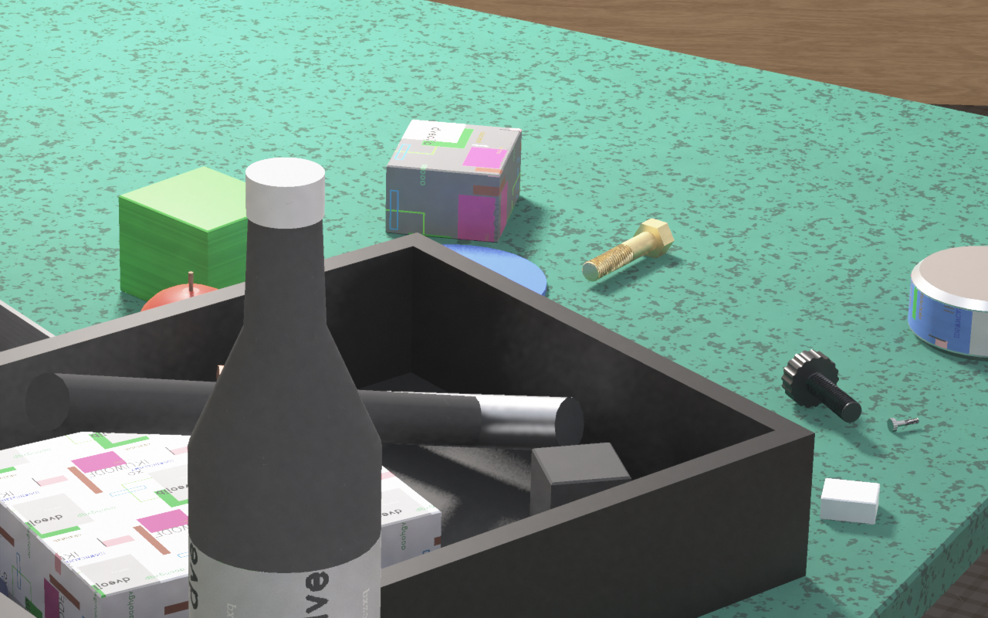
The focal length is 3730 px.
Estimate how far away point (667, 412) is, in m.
1.80
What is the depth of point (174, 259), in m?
2.01
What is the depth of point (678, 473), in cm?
169.3
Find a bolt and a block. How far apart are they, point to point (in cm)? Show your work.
Bolt: at (818, 385), depth ≈ 192.0 cm
Block: at (850, 501), depth ≈ 181.3 cm
Gap in the image plane ≈ 5.5 cm
Depth gap = 192.0 - 181.3 = 10.7 cm
Straight-line distance = √(gap in the image plane² + depth gap²) = √(5.5² + 10.7²) = 12.0 cm
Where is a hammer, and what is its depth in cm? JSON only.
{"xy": [385, 409], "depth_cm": 176.1}
